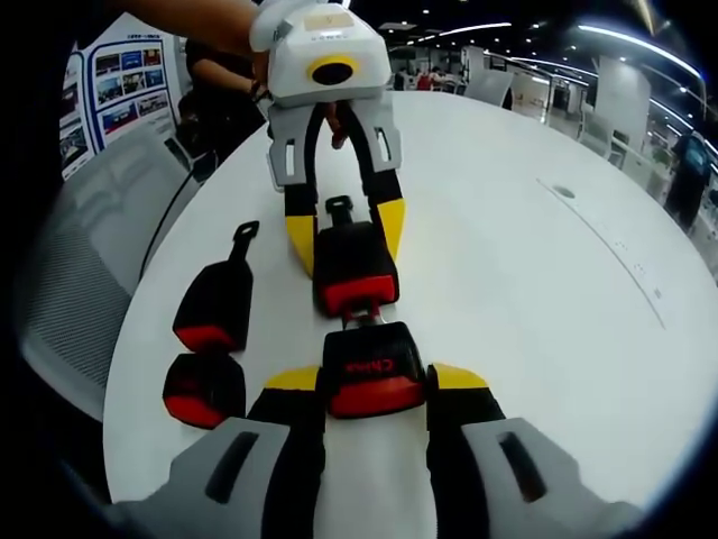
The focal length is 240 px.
- At what distance from the camera does point (511, 401) appear?
- Roughly 102 mm from the viewpoint.
- Guess how far point (442, 305) is from the lens.
- Somewhere near 156 mm.
- Could you tell me how far apart point (442, 305) and point (213, 423) really are?
- My estimate is 162 mm.
- please estimate depth for point (485, 334)
- It's 136 mm away.
- which one is more distant point (401, 382) or point (499, 183)
- Point (499, 183) is farther.
- Checking: how far is point (401, 382) from point (499, 183)?
- They're about 301 mm apart.
